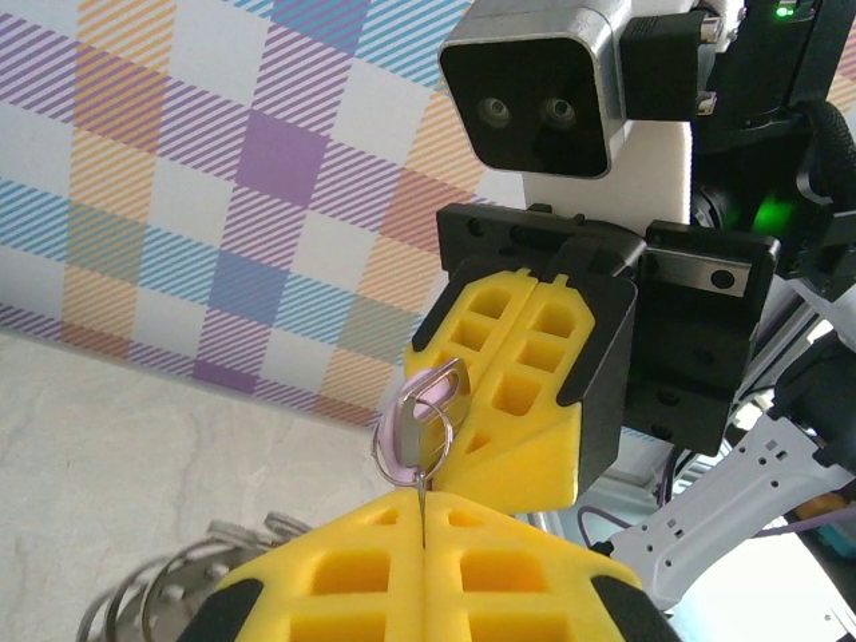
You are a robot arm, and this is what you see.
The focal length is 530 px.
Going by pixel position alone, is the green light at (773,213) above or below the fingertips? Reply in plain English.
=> In the 2D image, the green light at (773,213) is above the fingertips.
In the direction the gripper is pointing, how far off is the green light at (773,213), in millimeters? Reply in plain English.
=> The remaining forward travel before the fingers are even with the green light at (773,213) is 144 millimeters.
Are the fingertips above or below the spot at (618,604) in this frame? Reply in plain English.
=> In the frame, the fingertips are above the spot at (618,604).
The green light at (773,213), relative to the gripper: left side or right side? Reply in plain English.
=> Relative to my fingers, the green light at (773,213) is on my right.
